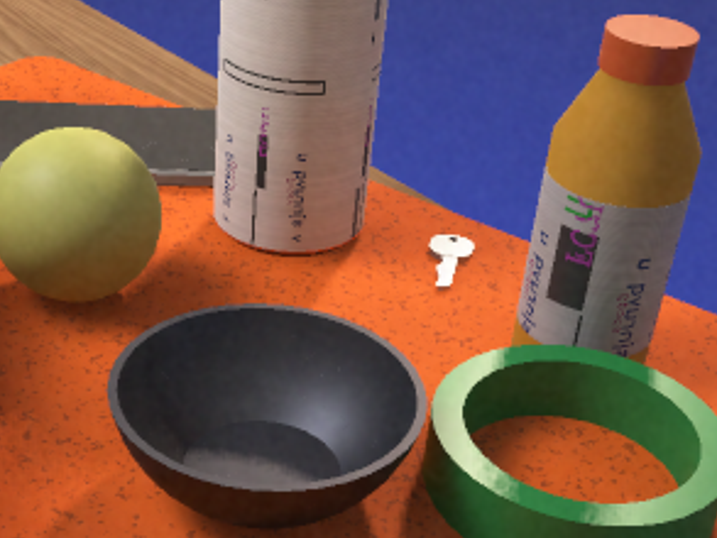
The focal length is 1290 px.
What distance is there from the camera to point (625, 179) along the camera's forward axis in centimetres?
43.9

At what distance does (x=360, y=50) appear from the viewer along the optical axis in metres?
0.509

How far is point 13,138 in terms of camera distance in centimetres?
60.6

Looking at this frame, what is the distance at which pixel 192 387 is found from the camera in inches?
17.11

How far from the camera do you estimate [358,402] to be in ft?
1.424

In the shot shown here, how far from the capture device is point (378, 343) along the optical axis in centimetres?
43.1

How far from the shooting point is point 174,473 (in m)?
0.364

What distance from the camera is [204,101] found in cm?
68.6
